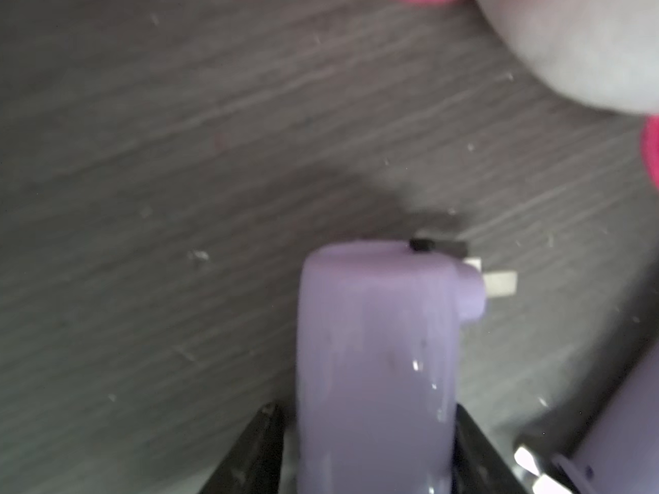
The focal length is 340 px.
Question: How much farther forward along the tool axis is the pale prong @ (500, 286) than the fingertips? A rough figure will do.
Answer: 1 inch forward.

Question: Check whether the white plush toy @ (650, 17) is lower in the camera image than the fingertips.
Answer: No.

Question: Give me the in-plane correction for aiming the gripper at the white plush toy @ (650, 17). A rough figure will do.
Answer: 2 inches right and 4 inches up to line up with the white plush toy @ (650, 17).

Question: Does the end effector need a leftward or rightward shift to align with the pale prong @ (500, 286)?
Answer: Going by the photo, right.

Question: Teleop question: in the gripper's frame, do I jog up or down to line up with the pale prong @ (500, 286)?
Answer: In the gripper frame, pointing straight at the pale prong @ (500, 286) requires the gripper to move up.

